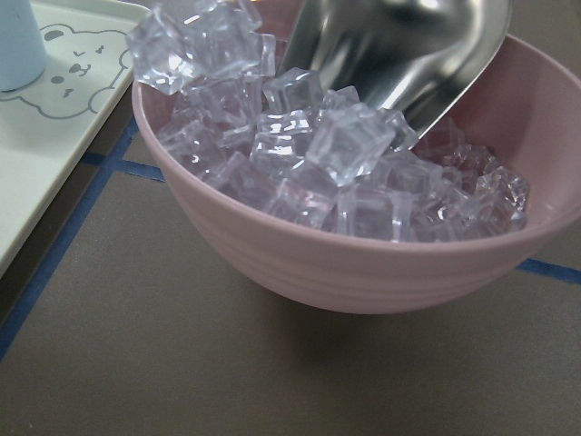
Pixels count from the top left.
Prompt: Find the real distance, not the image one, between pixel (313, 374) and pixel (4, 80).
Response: Roughly 0.292 m in a straight line.

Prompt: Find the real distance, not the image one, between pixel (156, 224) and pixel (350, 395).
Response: Roughly 0.147 m in a straight line.

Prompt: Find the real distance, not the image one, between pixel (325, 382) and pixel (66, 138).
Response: Roughly 0.231 m in a straight line.

